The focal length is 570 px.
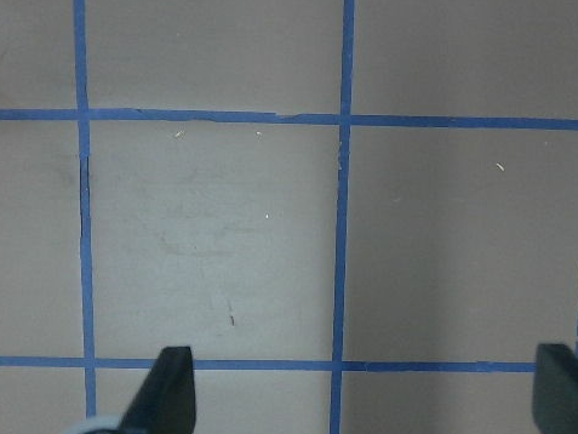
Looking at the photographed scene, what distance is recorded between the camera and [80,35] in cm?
51.9

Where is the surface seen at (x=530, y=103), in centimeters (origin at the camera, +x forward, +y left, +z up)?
(51.3, -22.3, 10.5)

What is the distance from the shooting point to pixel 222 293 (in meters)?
0.547

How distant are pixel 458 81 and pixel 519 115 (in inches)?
2.57

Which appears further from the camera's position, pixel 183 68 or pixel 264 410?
pixel 264 410

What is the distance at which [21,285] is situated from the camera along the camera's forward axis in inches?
21.71

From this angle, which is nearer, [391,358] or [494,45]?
[494,45]

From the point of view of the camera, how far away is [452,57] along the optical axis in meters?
0.510

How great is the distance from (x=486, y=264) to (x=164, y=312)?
0.312m

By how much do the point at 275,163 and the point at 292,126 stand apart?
3.7cm

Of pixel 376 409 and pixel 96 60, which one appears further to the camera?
pixel 376 409

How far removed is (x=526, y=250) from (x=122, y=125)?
396mm

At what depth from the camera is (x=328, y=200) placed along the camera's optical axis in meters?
0.531

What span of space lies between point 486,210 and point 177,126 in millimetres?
299

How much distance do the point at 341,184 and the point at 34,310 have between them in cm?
31.5

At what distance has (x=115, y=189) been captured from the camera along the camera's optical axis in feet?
1.760

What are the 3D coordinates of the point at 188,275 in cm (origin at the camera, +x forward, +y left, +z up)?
(54.5, 9.5, -5.6)

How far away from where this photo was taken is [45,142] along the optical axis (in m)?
0.533

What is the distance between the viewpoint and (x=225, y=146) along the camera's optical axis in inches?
20.77

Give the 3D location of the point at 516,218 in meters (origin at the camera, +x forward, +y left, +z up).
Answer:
(0.527, -0.217, -0.002)

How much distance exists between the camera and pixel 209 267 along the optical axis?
1.783 feet
